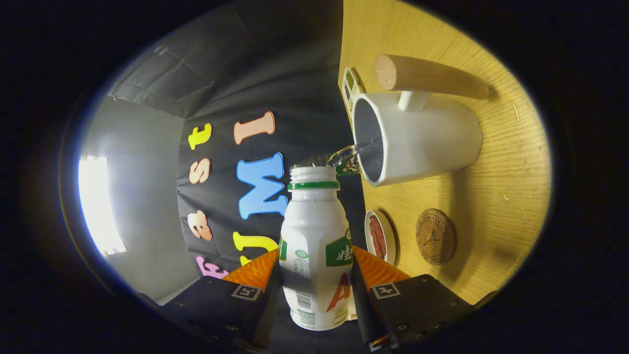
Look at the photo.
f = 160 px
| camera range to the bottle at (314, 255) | 9.4 cm |
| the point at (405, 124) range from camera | 8.2 cm |
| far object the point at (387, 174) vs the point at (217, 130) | the point at (217, 130) |
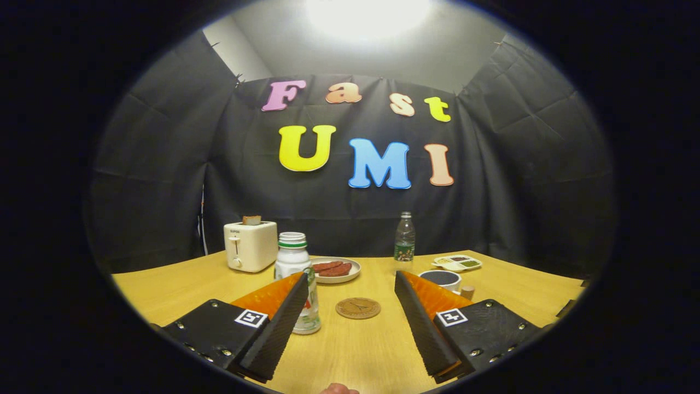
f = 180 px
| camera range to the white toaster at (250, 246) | 41.3 cm |
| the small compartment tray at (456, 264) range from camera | 50.3 cm |
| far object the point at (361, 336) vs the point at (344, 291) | the point at (344, 291) |
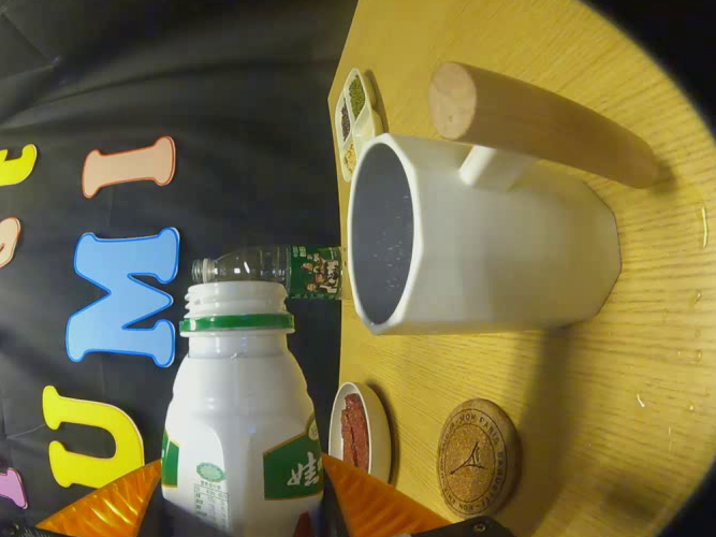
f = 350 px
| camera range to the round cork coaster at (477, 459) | 19.4 cm |
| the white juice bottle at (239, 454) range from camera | 8.2 cm |
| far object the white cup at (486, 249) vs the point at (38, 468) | the point at (38, 468) |
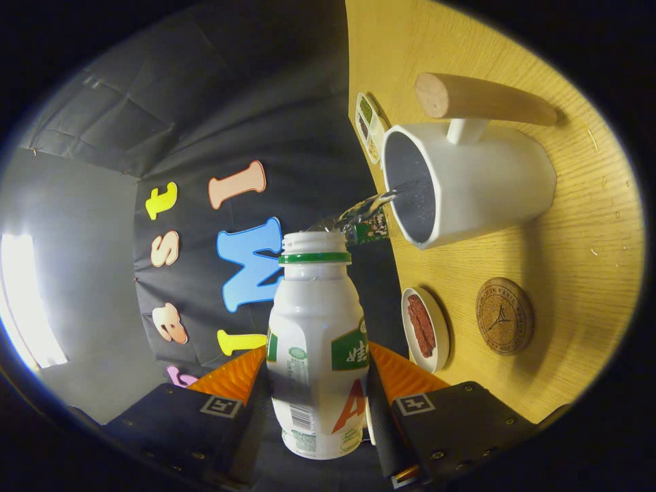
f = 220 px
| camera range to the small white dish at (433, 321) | 31.0 cm |
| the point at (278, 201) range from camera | 87.7 cm |
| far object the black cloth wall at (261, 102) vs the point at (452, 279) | the black cloth wall at (261, 102) |
